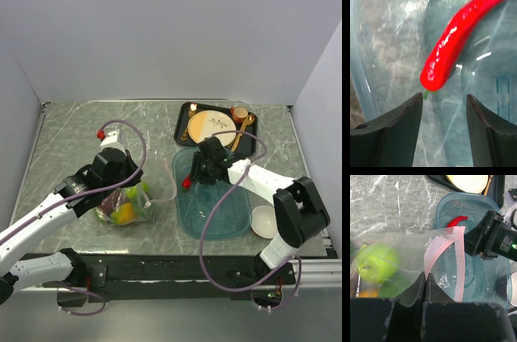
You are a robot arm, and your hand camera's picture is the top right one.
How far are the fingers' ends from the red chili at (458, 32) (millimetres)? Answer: About 61 mm.
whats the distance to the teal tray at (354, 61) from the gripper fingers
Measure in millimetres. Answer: I estimate 182 mm.
